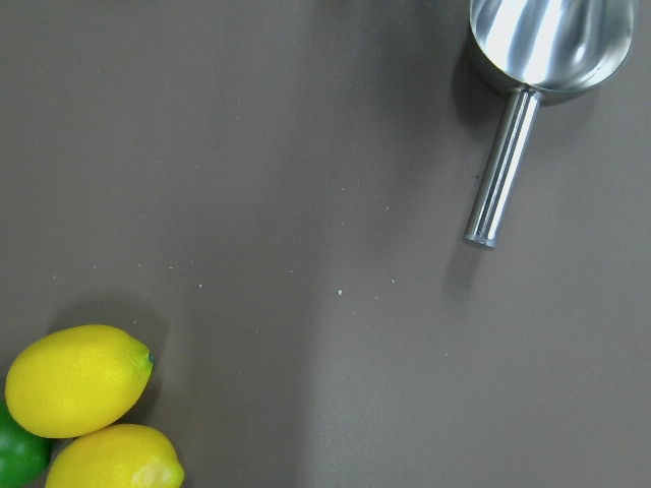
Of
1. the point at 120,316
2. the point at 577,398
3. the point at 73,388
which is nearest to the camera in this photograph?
the point at 73,388

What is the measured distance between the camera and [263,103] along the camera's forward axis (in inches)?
12.93

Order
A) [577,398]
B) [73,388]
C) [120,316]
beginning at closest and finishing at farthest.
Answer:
1. [73,388]
2. [577,398]
3. [120,316]

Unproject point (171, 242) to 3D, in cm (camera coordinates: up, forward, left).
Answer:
(0.0, 33.5, 11.1)

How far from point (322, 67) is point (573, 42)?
157 millimetres

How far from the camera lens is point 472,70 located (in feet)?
1.044

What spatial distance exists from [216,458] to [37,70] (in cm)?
30.8

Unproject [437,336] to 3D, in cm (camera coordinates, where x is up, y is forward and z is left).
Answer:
(-6.4, 32.2, -7.6)

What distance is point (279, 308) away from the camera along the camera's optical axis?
1.083 ft

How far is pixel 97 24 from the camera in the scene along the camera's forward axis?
336 millimetres

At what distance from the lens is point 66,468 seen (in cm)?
28.3

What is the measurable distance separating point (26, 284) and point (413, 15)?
13.20 inches

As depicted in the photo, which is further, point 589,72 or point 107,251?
point 107,251

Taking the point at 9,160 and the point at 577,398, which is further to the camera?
the point at 9,160

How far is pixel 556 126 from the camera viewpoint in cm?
31.4

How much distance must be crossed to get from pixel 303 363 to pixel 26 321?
0.206 m

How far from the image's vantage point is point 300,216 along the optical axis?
1.076 ft

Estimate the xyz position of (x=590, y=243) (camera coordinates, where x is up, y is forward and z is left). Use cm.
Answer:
(-0.1, 31.3, -17.6)

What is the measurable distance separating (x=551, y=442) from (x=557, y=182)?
176 mm

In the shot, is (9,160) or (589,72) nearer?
(589,72)

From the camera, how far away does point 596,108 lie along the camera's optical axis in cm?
31.2

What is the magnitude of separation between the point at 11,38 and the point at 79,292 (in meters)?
0.193

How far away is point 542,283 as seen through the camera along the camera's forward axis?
12.46 inches
